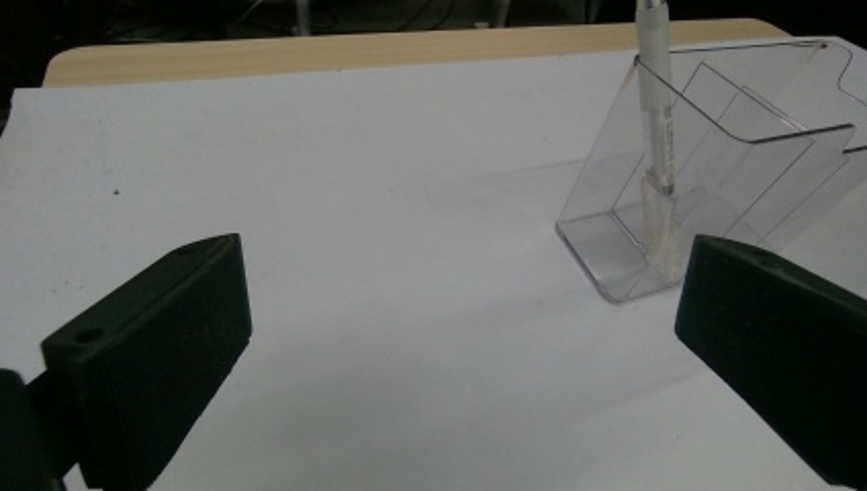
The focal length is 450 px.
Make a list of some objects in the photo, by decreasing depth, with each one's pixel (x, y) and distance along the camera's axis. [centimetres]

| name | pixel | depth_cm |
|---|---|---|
| white pen | [665, 176] | 18.3 |
| clear acrylic holder | [767, 138] | 15.4 |

